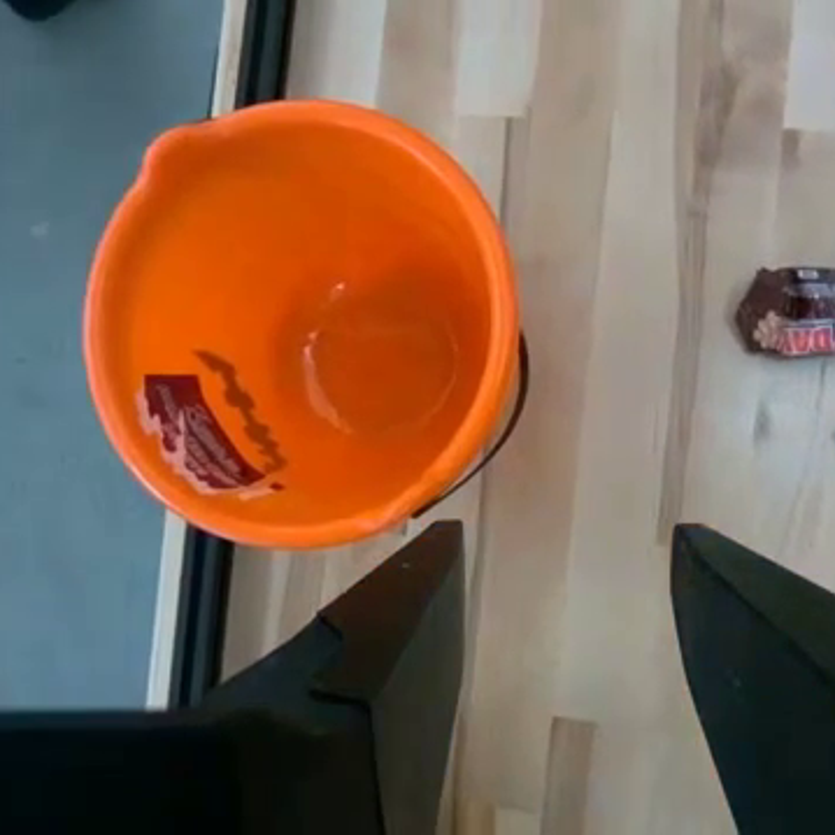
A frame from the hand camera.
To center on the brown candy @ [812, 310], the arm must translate right.
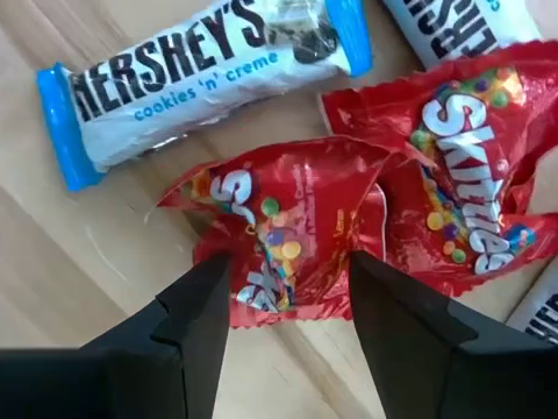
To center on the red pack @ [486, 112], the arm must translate right.
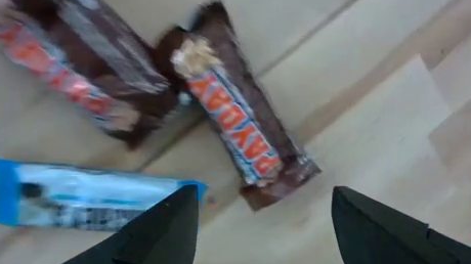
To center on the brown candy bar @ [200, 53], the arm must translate left.
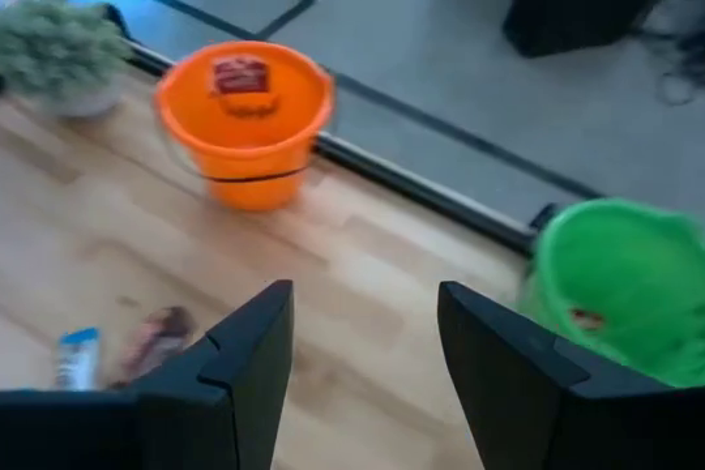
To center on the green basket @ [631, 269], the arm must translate right.
